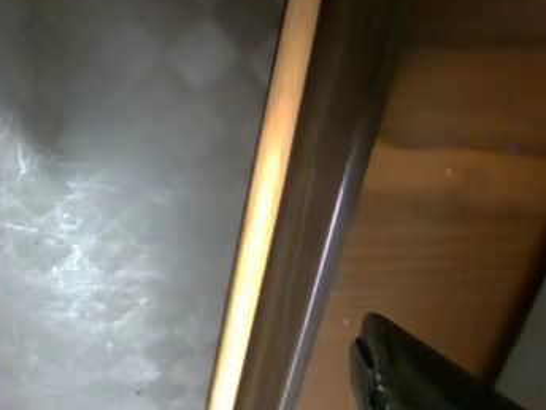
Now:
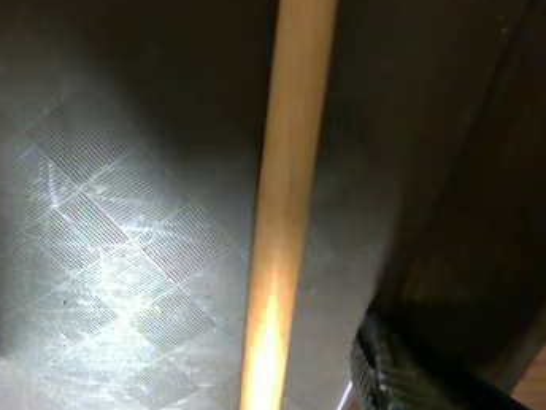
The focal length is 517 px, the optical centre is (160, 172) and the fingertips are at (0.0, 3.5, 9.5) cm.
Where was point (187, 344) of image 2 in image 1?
[125, 268]
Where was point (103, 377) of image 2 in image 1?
[69, 298]
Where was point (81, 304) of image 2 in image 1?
[48, 242]
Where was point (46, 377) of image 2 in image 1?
[28, 302]
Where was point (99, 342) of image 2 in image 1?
[63, 271]
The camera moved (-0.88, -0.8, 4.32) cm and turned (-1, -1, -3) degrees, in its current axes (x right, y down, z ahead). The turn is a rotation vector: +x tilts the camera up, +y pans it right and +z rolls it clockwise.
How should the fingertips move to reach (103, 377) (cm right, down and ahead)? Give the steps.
Match in image 1: (69, 298)
Lens distortion: small
Corrected for the turn = (69, 298) rotated by (1, 1, 3) degrees = (72, 283)
Shift in y = 283 - 377 = -94 px
Pixels from centre = 283 - 172 = 111 px
Depth = (focal length * move down - pixels from centre * move ahead) / shift = (517 * (-0.8) - 111 * 4.32) / (-94) = (-413.6 - 479.52) / (-94) = -893.12 / (-94) = 9.5 cm
Right of the camera = (x - centre x) * depth / focal length = (103 - 160) * 9.5 / 517 = -1.0 cm
Down from the camera = (y - centre y) * depth / focal length = (377 - 172) * 9.5 / 517 = 3.8 cm
From the fingertips = (right, down, depth) - fingertips = (-1.0, 3.8, 9.5) - (0.0, 3.5, 9.5) = (-1.0, 0.3, 0.0) cm
Between the fingers? yes
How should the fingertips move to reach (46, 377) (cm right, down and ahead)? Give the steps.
Match in image 1: (28, 302)
Lens distortion: small
Corrected for the turn = (28, 302) rotated by (1, 1, 3) degrees = (32, 285)
Shift in y = 285 - 377 = -92 px
Pixels from centre = 285 - 172 = 113 px
Depth = (focal length * move down - pixels from centre * move ahead) / shift = (517 * (-0.8) - 113 * 4.32) / (-92) = (-413.6 - 488.16) / (-92) = -901.76 / (-92) = 9.8 cm
Right of the camera = (x - centre x) * depth / focal length = (46 - 160) * 9.8 / 517 = -2.2 cm
Down from the camera = (y - centre y) * depth / focal length = (377 - 172) * 9.8 / 517 = 3.9 cm
From the fingertips = (right, down, depth) - fingertips = (-2.2, 3.9, 9.8) - (0.0, 3.5, 9.5) = (-2.2, 0.4, 0.3) cm
Between the fingers? maybe
